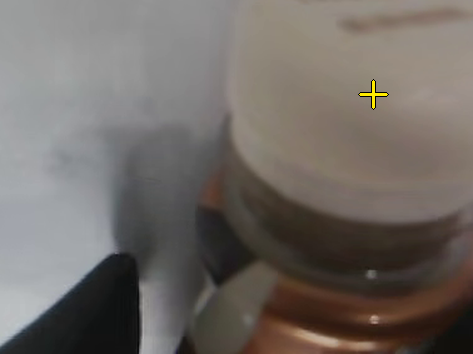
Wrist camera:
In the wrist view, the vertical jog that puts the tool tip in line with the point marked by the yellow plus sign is 4.7 centimetres up.
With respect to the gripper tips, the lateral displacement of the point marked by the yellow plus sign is 1.2 centimetres to the right.
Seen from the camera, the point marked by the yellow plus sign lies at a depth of 8.7 centimetres.
